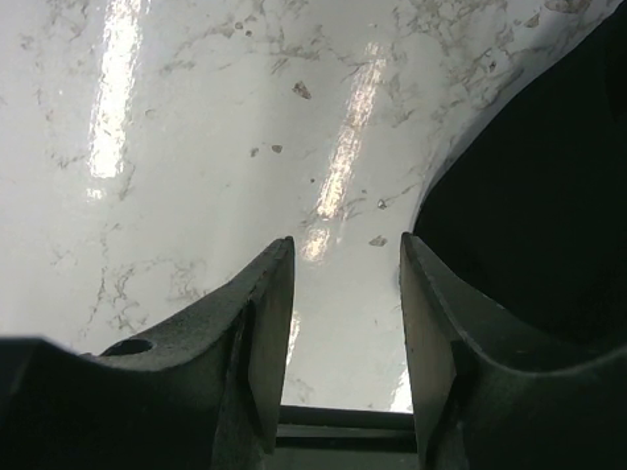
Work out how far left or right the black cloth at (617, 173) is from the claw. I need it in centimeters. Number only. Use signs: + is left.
-13.5

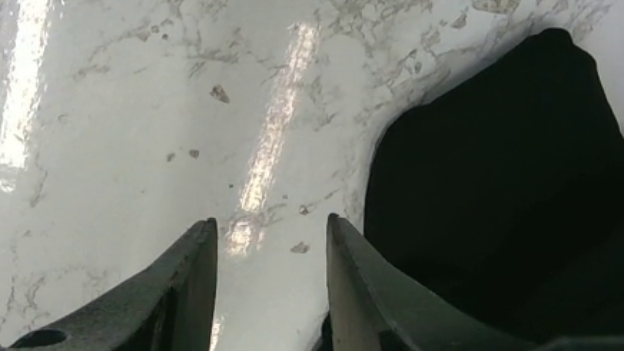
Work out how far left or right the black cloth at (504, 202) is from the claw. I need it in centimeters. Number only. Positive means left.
-12.3

